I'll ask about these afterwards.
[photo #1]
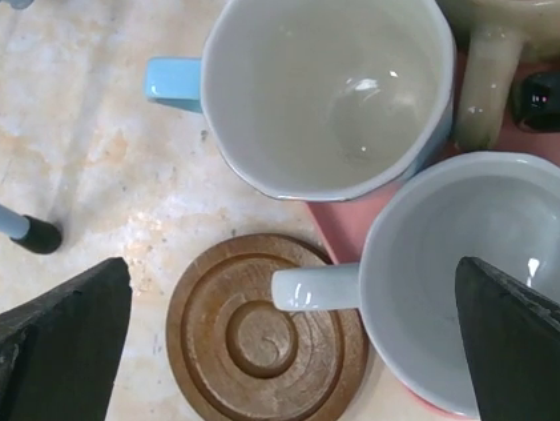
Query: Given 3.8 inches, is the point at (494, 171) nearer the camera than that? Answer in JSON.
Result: {"value": false}
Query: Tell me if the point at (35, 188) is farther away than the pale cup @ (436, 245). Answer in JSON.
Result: {"value": true}
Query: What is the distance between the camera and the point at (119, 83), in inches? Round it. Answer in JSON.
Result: {"value_in": 13}
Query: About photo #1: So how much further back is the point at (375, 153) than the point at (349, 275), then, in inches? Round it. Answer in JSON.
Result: {"value_in": 3}
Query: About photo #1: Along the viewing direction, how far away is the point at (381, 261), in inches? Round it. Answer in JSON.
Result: {"value_in": 8}
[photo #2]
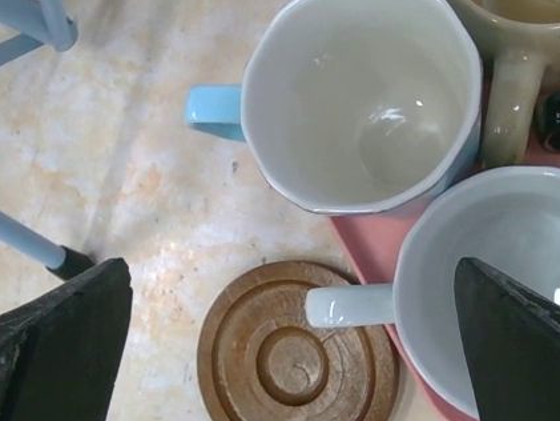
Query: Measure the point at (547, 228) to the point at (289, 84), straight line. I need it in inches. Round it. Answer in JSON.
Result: {"value_in": 6}
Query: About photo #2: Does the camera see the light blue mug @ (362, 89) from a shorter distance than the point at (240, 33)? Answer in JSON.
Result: {"value": true}
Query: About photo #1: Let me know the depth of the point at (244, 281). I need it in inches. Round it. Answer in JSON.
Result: {"value_in": 12}
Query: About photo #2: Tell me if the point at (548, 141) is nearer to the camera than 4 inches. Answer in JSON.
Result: {"value": false}
